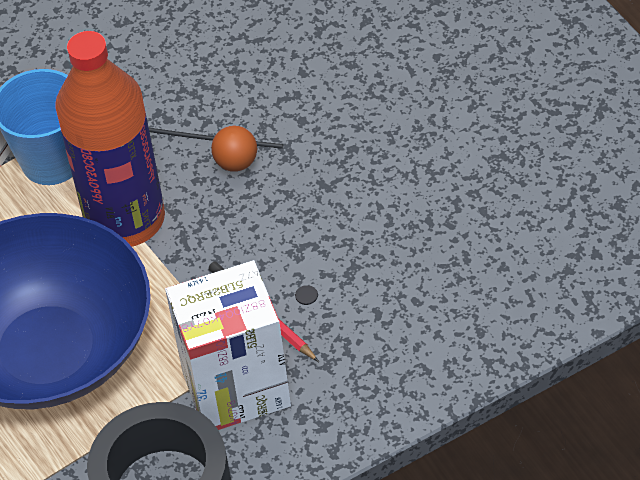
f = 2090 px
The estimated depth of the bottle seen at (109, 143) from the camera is 5.4 ft.
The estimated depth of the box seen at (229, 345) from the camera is 5.1 ft.
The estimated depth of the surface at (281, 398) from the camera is 5.4 ft.
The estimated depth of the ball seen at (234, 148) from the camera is 5.9 ft.
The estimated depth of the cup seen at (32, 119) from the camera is 6.0 ft.
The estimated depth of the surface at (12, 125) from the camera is 5.9 ft.
